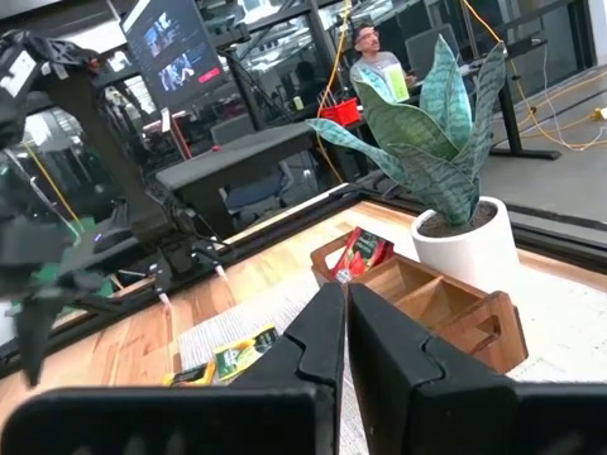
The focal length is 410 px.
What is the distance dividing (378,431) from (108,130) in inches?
26.03

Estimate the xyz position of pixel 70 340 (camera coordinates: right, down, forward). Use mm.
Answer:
(-402, 195, 706)

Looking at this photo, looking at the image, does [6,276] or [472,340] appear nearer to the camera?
[472,340]

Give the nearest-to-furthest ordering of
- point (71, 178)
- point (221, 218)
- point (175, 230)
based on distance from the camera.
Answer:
point (175, 230) → point (221, 218) → point (71, 178)

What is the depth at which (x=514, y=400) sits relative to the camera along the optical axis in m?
0.035

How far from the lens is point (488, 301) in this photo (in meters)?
0.290

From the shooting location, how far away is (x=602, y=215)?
2.051m

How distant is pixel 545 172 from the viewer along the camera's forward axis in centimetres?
278.8

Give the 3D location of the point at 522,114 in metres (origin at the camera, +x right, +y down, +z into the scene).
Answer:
(2.102, -1.083, 3.840)

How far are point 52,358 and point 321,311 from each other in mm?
755

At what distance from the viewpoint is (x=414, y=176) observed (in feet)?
1.220

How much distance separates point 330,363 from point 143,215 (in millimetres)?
676

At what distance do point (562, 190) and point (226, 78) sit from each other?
7.467ft

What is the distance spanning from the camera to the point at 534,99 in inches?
166.32

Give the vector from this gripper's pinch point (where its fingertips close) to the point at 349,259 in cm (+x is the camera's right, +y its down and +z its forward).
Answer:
(3.9, 1.7, 35.0)

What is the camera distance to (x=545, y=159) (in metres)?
2.988

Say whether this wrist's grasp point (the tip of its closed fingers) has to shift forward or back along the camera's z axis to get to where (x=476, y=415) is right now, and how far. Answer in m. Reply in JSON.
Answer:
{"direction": "back", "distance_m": 0.068}

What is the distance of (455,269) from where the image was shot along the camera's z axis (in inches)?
14.54

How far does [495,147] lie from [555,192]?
48.30 inches

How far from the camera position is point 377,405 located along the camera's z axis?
2.98 inches

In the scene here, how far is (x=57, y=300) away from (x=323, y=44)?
143.51 inches

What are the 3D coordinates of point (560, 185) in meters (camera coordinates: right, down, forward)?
(1.628, -0.268, 2.527)

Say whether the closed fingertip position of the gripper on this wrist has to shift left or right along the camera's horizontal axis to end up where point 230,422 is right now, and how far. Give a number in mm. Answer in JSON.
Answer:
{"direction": "left", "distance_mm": 19}

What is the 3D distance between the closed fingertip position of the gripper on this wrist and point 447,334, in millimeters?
200

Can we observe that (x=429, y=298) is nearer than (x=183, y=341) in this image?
Yes

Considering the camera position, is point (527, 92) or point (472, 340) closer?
point (472, 340)

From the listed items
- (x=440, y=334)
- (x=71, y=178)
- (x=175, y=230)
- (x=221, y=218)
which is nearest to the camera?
(x=440, y=334)
